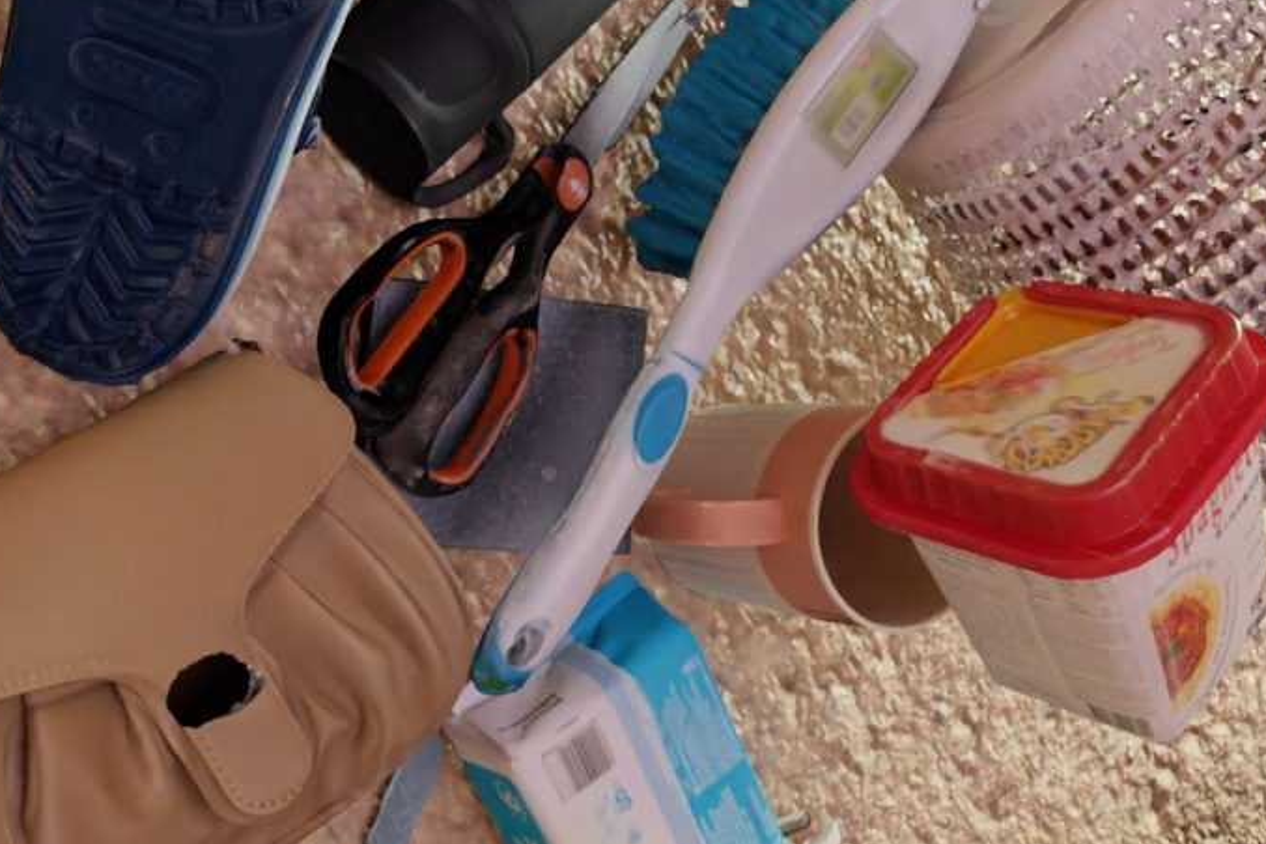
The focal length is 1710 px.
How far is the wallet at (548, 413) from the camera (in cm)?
63.2
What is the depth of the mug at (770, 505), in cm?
64.2
